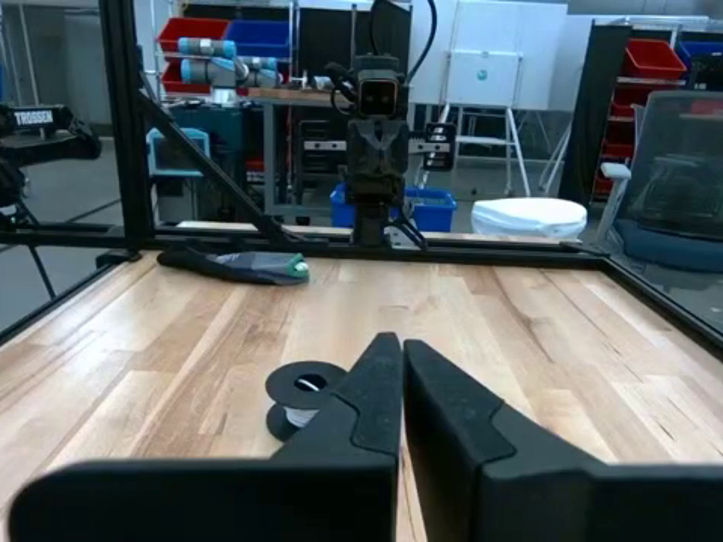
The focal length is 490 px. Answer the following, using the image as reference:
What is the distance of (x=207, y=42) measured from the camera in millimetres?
2434

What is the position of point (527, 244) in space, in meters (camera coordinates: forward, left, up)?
(0.832, -0.282, 0.045)

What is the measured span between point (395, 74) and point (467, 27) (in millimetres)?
4642

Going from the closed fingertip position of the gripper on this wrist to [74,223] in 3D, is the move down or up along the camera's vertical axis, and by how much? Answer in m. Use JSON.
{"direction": "up", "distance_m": 0.099}

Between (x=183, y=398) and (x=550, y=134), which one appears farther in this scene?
(x=550, y=134)

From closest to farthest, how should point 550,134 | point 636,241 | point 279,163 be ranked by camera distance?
point 636,241, point 279,163, point 550,134

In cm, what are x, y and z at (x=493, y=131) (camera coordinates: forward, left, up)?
(523.7, -140.5, 148.9)

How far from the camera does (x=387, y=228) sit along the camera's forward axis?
808 mm

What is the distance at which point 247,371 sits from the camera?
0.446 metres

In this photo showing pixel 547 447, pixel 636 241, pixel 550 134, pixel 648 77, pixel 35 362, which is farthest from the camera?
pixel 550 134

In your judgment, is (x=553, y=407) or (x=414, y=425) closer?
(x=414, y=425)

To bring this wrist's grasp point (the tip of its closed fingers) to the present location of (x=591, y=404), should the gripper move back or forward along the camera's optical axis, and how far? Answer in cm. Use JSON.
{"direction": "forward", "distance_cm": 31.3}

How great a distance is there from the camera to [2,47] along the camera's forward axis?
13.312 ft

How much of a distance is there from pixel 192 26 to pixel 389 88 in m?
4.492

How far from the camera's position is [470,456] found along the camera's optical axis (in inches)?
2.42

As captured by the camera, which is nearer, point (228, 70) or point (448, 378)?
point (448, 378)

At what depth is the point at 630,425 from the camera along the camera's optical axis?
1.304ft

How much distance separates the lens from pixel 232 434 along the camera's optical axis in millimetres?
362

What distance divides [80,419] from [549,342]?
17.66 inches

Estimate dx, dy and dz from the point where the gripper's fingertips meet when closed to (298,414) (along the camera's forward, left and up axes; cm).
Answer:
(24.8, 5.5, -8.6)

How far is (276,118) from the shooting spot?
2.613 m

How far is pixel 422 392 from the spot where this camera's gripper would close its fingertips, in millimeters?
27

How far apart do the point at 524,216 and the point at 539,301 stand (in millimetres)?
1250

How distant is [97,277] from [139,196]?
154 mm

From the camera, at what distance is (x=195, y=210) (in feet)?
8.948

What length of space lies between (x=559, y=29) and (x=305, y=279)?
16.309 ft

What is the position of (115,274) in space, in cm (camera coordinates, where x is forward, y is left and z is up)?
(65.0, 33.1, -0.5)
